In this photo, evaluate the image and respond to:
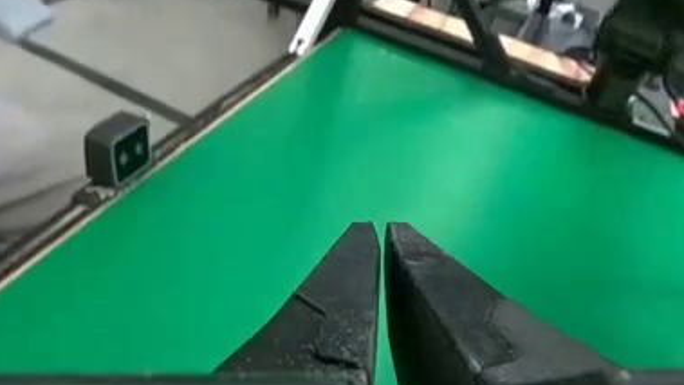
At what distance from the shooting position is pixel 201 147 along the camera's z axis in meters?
0.538

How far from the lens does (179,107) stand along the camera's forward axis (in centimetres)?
215.5

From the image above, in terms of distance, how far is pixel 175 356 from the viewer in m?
0.370

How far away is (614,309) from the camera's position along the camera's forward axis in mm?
486

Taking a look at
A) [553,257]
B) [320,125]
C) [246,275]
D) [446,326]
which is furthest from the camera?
[320,125]

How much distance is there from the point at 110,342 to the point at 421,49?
57.1cm

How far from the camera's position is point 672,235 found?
1.917 ft

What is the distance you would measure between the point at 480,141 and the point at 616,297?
8.73 inches

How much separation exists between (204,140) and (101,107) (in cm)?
170.1

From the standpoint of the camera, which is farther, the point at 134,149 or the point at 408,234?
the point at 134,149

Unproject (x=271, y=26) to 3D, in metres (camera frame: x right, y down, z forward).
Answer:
(-0.350, -0.824, 2.853)

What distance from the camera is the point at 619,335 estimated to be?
0.466 m

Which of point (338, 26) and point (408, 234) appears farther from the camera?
point (338, 26)

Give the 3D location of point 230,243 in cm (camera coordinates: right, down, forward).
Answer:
(-8.6, 3.8, 45.3)

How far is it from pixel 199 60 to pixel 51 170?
1.830 m

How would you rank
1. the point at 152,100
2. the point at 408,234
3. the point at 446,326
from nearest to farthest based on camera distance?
the point at 446,326
the point at 408,234
the point at 152,100

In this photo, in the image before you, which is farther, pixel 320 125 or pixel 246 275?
pixel 320 125

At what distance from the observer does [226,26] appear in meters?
2.764

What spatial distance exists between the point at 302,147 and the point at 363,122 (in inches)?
3.57

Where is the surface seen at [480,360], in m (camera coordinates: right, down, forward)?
(0.015, 0.018, 0.063)

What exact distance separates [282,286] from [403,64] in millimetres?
422

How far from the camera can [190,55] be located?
8.171ft

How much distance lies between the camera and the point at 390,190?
1.796 ft
